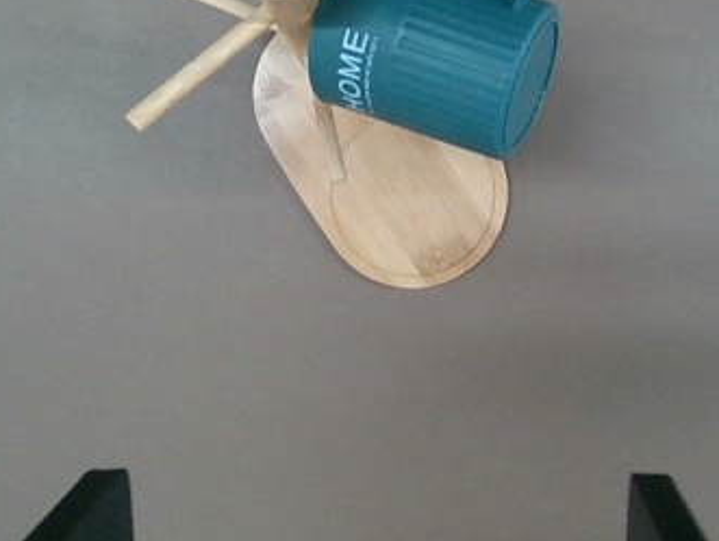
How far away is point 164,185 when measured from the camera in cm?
61.9

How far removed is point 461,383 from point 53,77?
37.0 centimetres

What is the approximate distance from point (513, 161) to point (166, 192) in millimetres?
254

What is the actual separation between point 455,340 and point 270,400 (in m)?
0.143

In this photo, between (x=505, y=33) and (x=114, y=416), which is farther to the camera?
(x=114, y=416)

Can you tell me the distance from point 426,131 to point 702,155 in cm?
31.8

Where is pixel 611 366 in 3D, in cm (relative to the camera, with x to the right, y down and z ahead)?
(19.2, 7.2, 63.3)

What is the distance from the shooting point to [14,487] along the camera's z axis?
0.646 m

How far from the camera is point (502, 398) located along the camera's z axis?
2.087 ft

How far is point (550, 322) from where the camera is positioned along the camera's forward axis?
2.064 ft

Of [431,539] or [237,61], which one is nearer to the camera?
[237,61]

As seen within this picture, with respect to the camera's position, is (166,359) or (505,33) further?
(166,359)

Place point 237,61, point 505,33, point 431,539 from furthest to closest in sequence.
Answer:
point 431,539, point 237,61, point 505,33

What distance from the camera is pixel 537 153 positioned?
2.015 ft

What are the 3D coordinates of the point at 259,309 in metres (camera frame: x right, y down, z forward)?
(-0.072, 0.027, 0.629)

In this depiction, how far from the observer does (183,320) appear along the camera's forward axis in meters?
0.631

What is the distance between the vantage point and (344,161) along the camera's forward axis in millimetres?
607

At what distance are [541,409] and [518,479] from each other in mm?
56

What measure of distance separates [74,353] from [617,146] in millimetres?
426

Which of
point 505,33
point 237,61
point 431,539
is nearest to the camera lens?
point 505,33

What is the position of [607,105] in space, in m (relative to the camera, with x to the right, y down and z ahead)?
(0.185, -0.123, 0.609)

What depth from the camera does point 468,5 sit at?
35.4cm

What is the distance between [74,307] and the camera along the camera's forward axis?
630 millimetres
